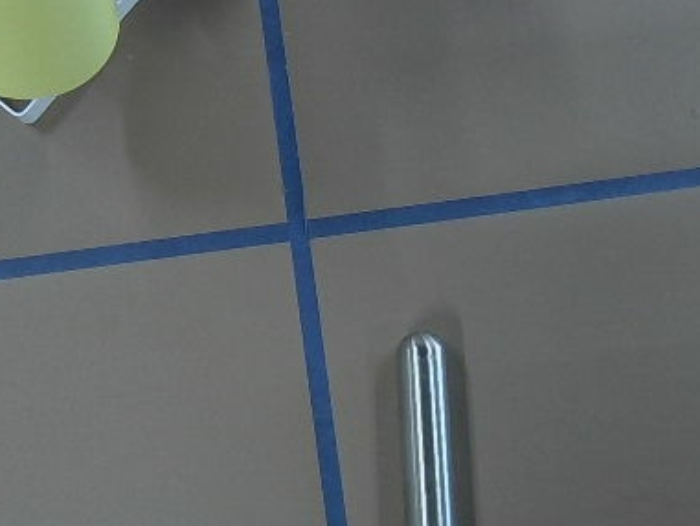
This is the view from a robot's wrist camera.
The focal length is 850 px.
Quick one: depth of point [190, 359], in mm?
423 millimetres.
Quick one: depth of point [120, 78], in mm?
440 millimetres.
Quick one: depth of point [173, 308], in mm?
426 millimetres.
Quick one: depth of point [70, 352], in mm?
423 millimetres.
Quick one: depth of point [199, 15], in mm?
445 millimetres.
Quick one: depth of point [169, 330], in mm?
425 millimetres.
